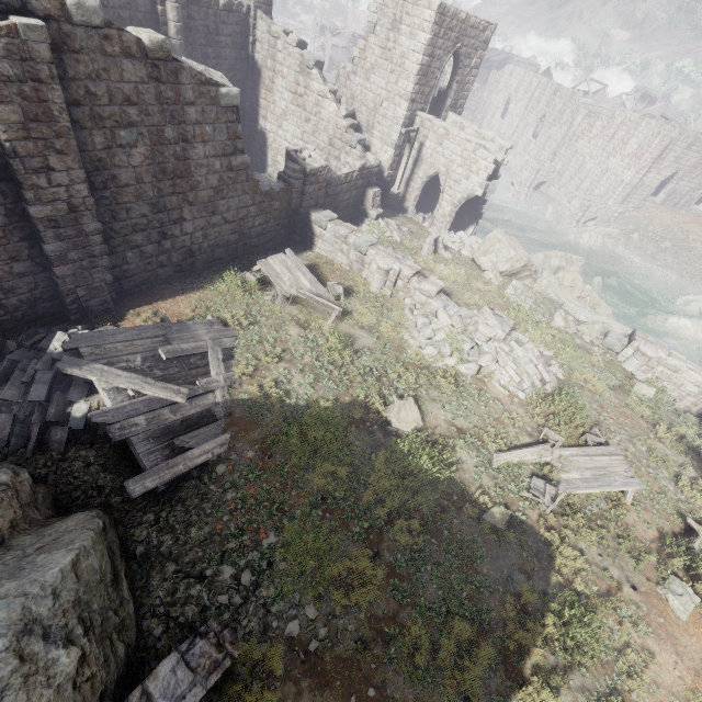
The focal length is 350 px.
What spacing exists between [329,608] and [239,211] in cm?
1266

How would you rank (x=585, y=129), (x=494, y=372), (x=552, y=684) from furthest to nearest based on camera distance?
(x=585, y=129)
(x=494, y=372)
(x=552, y=684)

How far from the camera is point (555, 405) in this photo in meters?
11.0

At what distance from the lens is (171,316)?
36.9 feet

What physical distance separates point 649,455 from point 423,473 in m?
7.86

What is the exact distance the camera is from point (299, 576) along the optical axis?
22.0 feet

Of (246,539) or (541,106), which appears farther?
(541,106)

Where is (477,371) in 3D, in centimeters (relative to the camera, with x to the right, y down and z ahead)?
(432, 69, 1197)

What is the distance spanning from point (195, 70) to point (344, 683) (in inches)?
550

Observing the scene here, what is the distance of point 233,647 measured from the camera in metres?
5.67

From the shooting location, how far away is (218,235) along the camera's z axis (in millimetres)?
13133

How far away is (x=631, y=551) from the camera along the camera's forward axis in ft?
27.4

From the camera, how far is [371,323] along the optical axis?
42.7 ft

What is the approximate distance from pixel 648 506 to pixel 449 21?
23.1m

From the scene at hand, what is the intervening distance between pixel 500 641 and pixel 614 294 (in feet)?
96.3

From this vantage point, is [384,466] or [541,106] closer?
[384,466]

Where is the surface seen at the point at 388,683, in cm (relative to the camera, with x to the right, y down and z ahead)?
(63, 555, 585)

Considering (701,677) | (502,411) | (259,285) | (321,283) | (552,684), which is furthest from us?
(321,283)

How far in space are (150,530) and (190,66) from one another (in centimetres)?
1116

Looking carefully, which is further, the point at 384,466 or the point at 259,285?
the point at 259,285

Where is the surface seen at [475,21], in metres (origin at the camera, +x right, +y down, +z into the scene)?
(6.82, -18.06, 19.23)

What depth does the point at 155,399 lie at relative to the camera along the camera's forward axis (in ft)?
26.3

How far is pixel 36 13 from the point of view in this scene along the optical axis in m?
6.66
